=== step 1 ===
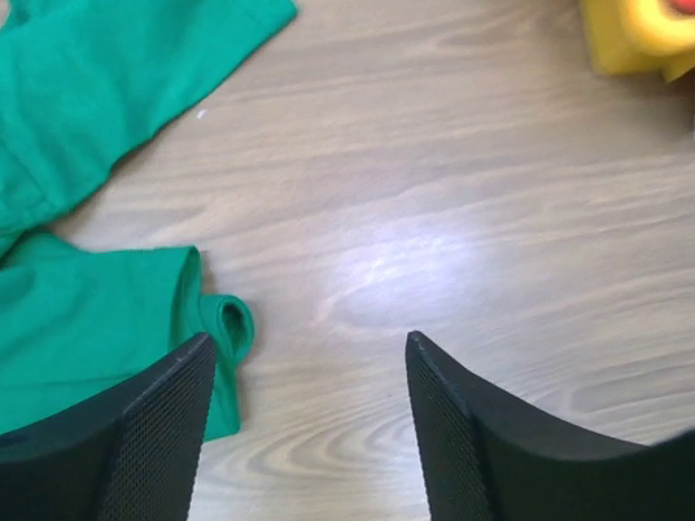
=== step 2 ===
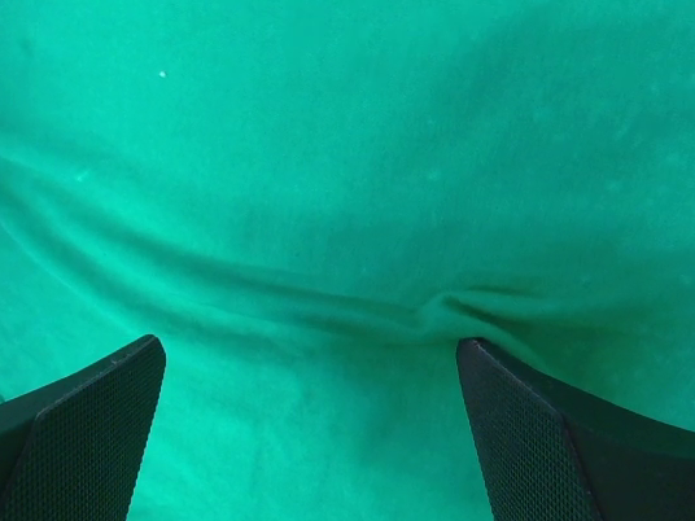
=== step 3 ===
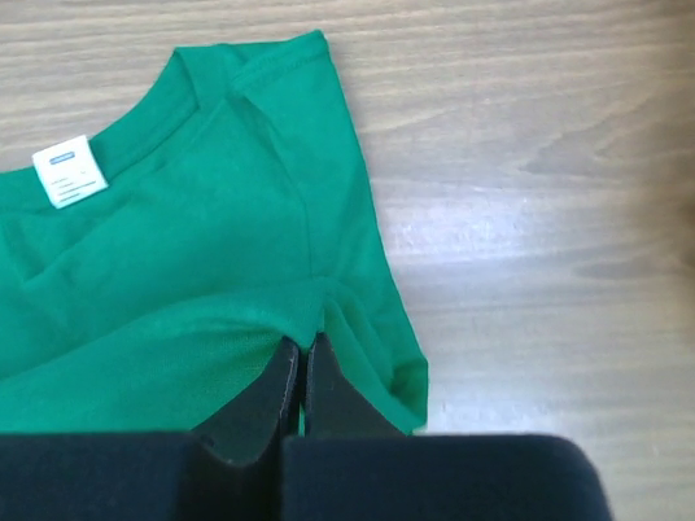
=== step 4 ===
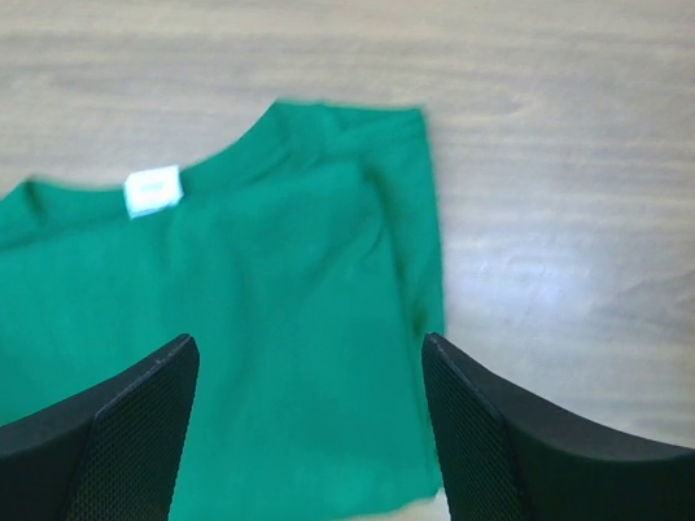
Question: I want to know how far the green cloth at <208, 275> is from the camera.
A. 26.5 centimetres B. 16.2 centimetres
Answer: A

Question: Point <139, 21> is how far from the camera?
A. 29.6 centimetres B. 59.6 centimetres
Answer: A

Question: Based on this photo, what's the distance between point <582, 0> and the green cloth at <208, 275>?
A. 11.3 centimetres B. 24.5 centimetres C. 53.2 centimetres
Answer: B

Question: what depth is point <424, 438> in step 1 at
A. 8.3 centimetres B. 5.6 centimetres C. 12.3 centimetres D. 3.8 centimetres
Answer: C

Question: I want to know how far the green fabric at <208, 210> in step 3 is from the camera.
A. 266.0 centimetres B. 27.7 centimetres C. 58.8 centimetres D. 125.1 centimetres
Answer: B

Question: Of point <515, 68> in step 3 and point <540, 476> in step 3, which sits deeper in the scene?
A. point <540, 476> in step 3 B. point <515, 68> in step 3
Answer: B

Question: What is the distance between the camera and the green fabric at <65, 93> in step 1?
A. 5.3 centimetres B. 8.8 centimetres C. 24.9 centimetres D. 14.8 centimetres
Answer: C

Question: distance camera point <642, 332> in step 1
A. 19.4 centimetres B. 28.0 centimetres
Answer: B

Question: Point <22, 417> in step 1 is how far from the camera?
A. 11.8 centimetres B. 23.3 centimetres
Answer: B

